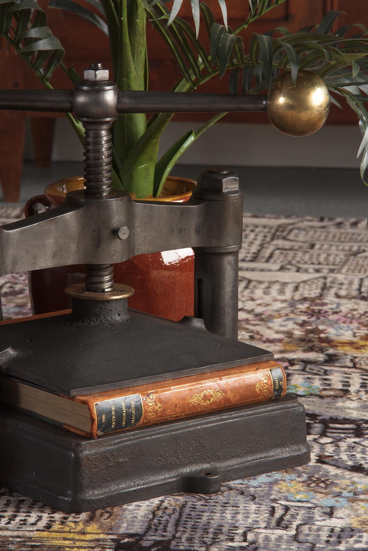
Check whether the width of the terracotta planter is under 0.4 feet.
No.
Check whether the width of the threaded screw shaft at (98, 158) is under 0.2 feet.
Yes.
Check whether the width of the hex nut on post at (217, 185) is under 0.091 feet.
No.
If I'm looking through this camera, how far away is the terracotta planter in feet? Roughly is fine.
6
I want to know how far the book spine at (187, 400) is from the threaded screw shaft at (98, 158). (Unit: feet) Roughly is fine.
1
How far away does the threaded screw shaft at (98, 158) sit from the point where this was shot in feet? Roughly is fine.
5
